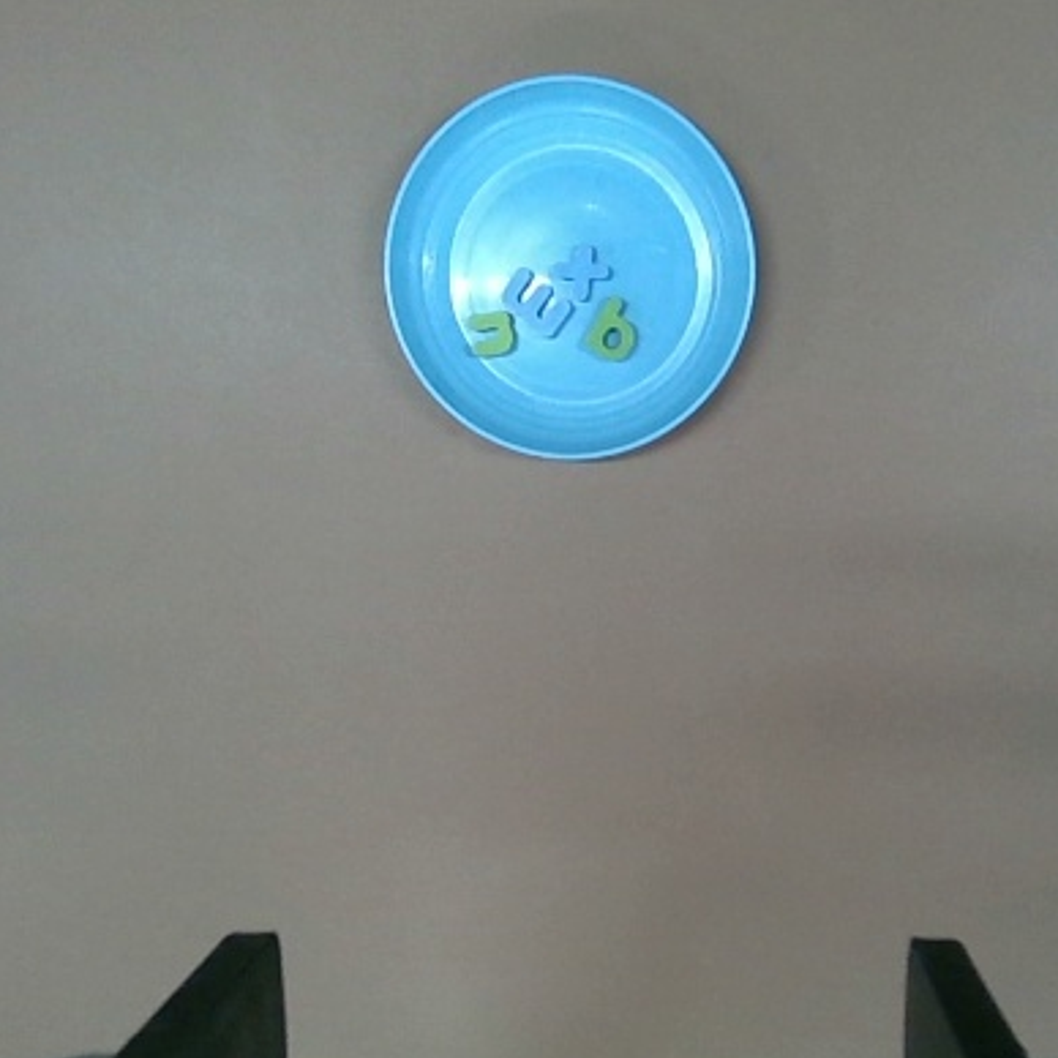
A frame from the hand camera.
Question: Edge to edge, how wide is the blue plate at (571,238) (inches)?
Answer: 7.8

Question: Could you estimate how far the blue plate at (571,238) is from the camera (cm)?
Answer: 58.0

